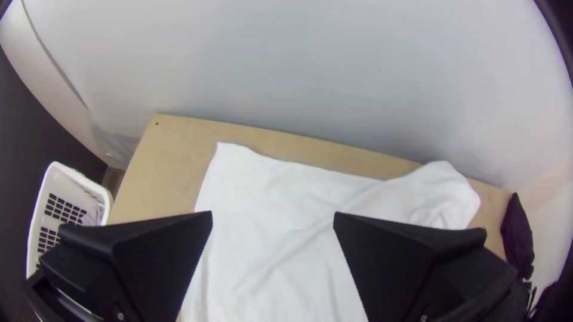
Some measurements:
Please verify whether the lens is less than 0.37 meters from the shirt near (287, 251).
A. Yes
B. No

A

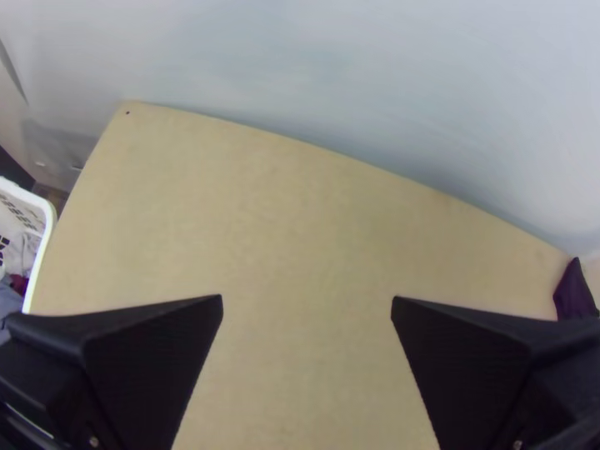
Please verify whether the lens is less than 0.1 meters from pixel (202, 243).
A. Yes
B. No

B

